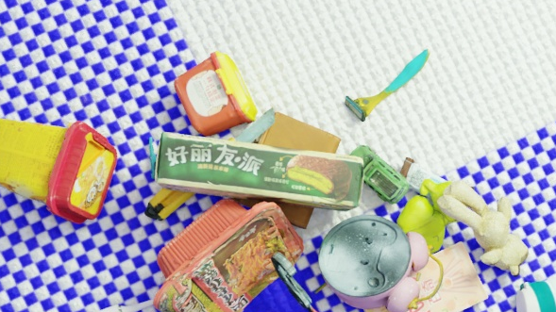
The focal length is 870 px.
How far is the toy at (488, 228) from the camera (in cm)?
111.8
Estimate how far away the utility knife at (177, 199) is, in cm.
111.0
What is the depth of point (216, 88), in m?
1.06
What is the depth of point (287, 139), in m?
1.11
